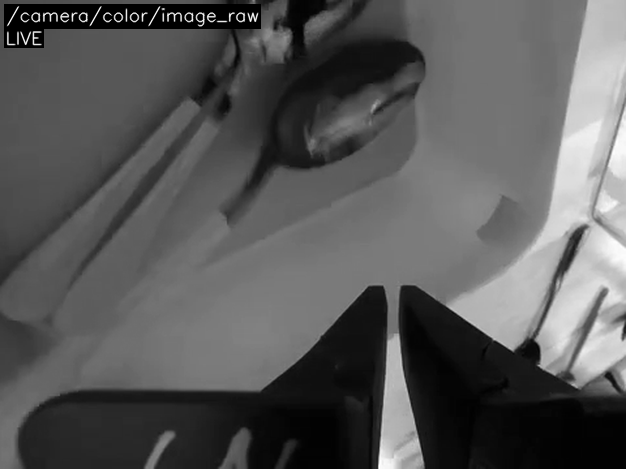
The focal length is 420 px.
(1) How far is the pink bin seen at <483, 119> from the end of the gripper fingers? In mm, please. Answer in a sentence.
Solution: I estimate 79 mm.
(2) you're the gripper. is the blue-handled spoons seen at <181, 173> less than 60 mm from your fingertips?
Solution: No
